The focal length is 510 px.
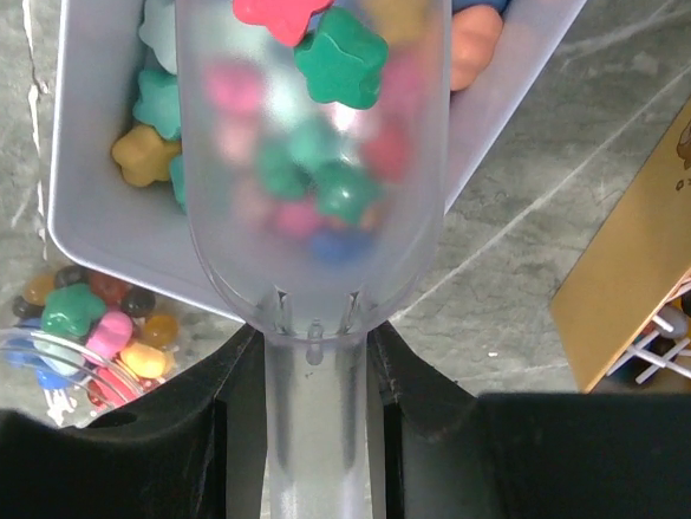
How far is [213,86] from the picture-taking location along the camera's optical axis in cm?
10.8

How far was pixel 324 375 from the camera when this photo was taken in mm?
117

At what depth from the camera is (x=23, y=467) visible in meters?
0.040

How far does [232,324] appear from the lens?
9.65 inches

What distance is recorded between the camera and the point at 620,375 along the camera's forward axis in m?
0.211

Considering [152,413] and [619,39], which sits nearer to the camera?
[152,413]

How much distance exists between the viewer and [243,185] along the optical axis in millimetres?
110

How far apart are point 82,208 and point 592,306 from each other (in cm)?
17.8

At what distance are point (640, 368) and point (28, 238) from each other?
268 millimetres

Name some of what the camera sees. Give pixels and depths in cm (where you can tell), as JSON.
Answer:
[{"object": "clear plastic scoop", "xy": [317, 156]}, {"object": "candies", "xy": [338, 54], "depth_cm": 10.0}, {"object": "grey rectangular tray", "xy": [84, 214], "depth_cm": 15.3}]

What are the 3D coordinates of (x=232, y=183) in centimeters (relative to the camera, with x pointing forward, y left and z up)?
(11.1, 2.5, 1.6)

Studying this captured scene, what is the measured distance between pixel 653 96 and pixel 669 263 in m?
0.057

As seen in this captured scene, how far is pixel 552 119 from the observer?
0.177 m

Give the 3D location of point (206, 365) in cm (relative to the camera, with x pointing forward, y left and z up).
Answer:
(10.2, 2.8, -2.1)

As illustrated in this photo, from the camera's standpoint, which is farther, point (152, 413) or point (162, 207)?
point (162, 207)

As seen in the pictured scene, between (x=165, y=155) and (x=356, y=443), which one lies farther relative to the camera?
(x=165, y=155)

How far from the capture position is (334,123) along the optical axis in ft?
0.349

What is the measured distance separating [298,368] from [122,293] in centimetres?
13.8
